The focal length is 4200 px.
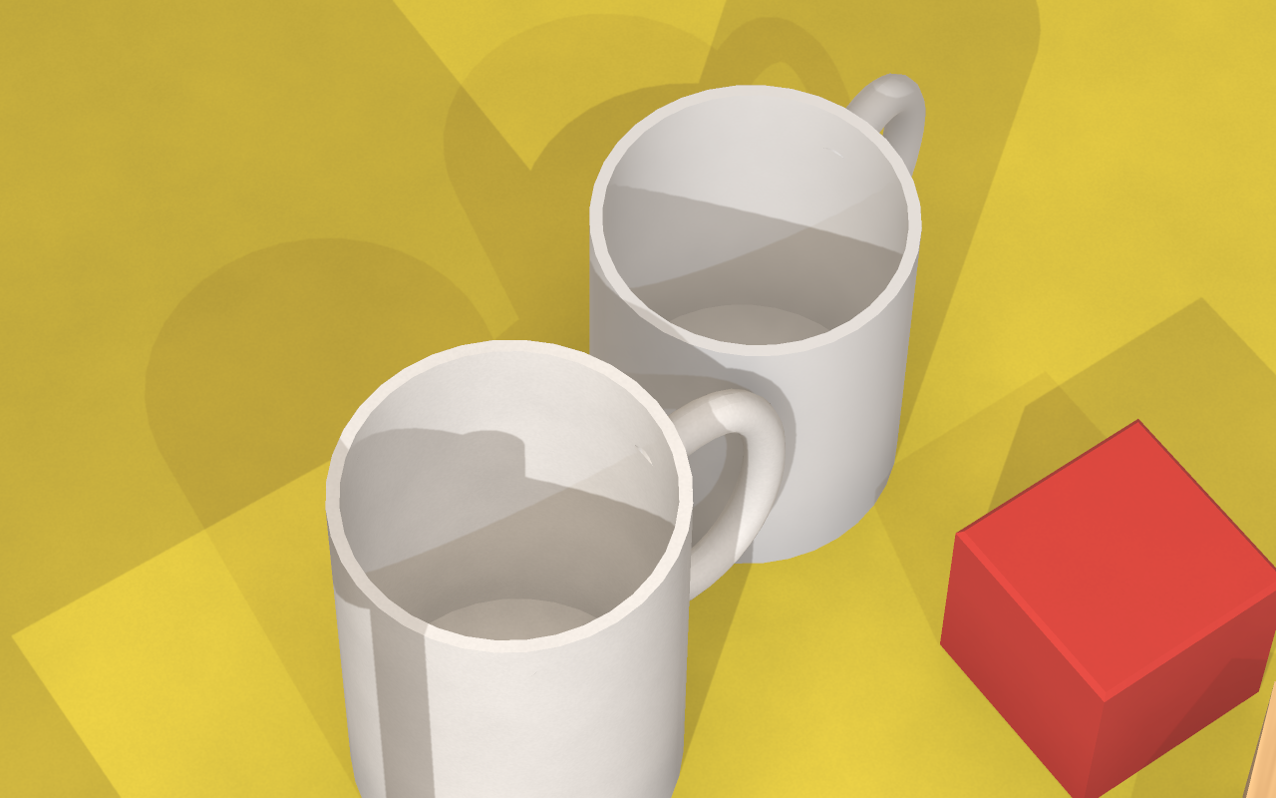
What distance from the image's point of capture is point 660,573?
89.5 centimetres

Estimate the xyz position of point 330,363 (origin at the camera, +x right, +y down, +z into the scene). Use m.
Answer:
(-0.077, -0.009, 1.057)

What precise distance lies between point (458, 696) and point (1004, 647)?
0.15m

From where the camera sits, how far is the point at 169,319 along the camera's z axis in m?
1.06

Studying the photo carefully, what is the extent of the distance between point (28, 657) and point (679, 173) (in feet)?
0.64

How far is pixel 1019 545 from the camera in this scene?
3.171 feet

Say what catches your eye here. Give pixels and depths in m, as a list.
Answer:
- block [1110, 611]: 0.957 m

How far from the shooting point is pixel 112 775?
993 millimetres

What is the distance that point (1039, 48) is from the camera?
3.654 feet

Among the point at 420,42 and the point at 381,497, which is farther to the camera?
the point at 420,42

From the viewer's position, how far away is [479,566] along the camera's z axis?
1001 millimetres

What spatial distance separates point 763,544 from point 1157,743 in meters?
0.11

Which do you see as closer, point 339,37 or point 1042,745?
point 1042,745

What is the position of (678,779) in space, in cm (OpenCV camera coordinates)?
(1.0, 9.0, 99.4)

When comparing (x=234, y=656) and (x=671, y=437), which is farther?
(x=234, y=656)

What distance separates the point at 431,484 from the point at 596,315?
5.9 cm

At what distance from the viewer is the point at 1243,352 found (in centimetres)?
106.2

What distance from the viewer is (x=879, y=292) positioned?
3.354 feet
